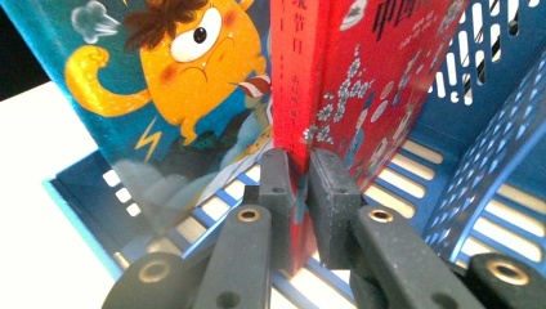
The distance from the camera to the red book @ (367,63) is 0.10 meters.
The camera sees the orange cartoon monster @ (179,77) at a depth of 0.16 meters.
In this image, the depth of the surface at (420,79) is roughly 0.19 meters.
